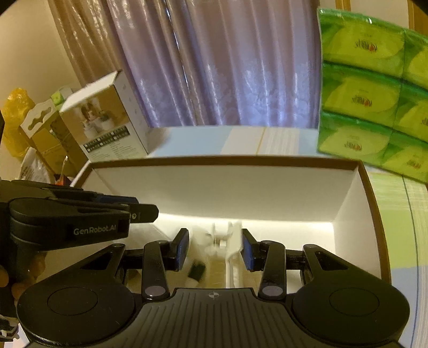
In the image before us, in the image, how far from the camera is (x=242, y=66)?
1.05 m

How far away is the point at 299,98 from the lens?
1061 millimetres

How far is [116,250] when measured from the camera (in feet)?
0.27

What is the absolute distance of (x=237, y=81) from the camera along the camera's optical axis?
1.14m

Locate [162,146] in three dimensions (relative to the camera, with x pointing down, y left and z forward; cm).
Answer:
(-8.6, 11.4, 43.5)

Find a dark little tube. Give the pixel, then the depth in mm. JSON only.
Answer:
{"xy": [196, 270], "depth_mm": 239}

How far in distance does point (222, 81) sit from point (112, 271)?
1.29 m

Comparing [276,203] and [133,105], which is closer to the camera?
[276,203]

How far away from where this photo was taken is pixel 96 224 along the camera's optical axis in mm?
106

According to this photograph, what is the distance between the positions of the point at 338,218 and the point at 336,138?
0.15 metres

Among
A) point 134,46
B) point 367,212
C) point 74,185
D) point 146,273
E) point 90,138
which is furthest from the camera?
point 134,46

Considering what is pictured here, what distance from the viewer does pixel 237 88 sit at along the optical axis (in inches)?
46.69

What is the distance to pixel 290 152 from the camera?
0.34m

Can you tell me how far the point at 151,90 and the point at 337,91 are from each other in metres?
1.35

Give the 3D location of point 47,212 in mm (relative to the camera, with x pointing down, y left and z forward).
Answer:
(16, 95, 84)

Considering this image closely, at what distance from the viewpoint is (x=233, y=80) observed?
1150 millimetres

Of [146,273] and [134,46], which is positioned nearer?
[146,273]

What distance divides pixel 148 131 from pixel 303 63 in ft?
3.08

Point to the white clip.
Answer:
(231, 240)
